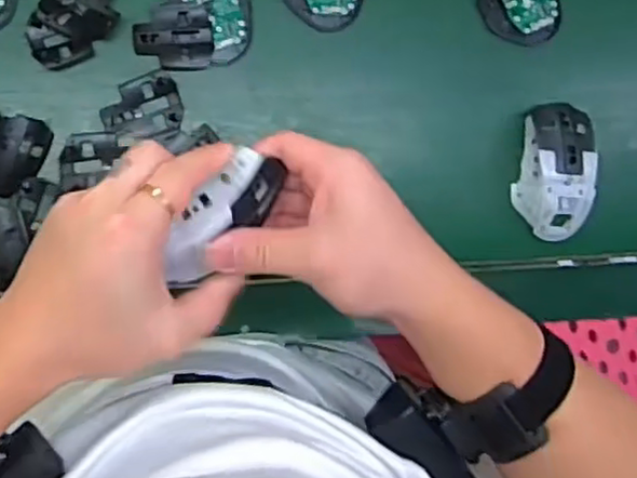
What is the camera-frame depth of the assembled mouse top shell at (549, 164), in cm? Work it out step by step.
Opposite edges: (569, 104), (542, 241)
Physical span parallel to the image plane ≈ 12.0 cm
Span in pixels = √((569 − 542)² + (241 − 104)²) = 140 px
Focal length ≈ 720 px
Depth = focal length × physical span ÷ span in pixels = 720 × 12.0 ÷ 140 = 61.7 cm
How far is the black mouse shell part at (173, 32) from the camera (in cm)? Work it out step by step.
Opposite edges: (132, 37), (213, 37)
Physical span parallel to the image plane ≈ 6.7 cm
Span in pixels = 213 − 132 = 81 px
Depth = focal length × physical span ÷ span in pixels = 720 × 6.7 ÷ 81 = 59.6 cm
